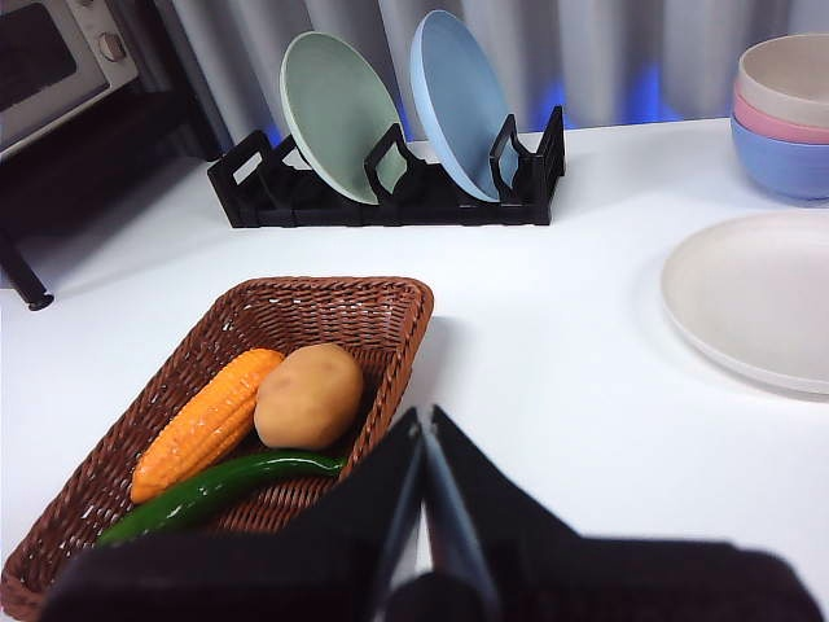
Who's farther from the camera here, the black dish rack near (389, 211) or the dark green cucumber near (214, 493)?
The black dish rack

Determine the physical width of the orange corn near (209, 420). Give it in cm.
4.5cm

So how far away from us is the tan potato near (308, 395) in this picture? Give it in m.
0.381m

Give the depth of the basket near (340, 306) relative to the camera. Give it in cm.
48.7cm

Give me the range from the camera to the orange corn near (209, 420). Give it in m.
0.398m

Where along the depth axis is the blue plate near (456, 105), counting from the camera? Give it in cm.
61.5cm

